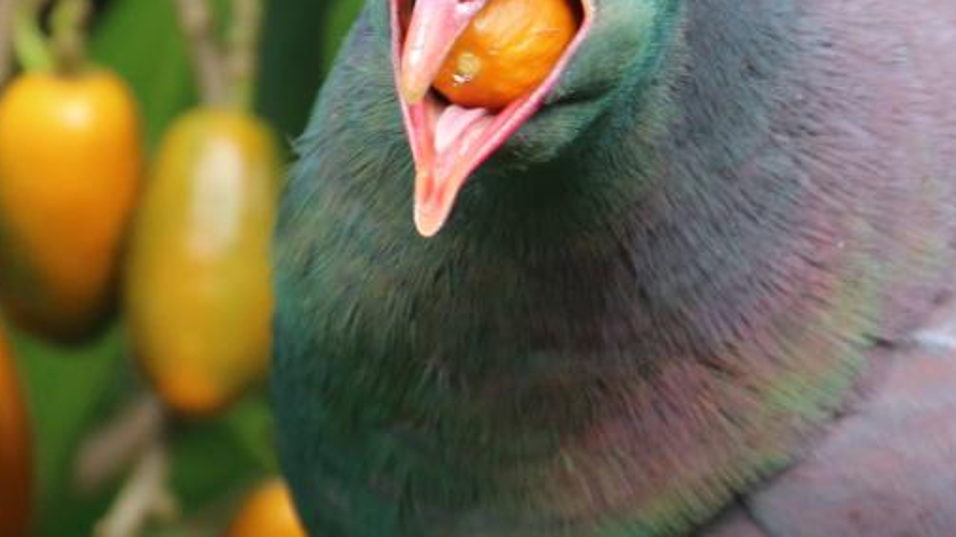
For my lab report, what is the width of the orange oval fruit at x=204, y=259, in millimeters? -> 18 millimeters
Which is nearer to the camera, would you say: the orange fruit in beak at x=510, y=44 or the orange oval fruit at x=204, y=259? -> the orange fruit in beak
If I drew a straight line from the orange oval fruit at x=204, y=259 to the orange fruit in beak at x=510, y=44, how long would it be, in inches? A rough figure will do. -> 5 inches
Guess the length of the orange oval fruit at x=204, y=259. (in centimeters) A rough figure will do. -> 4 centimeters
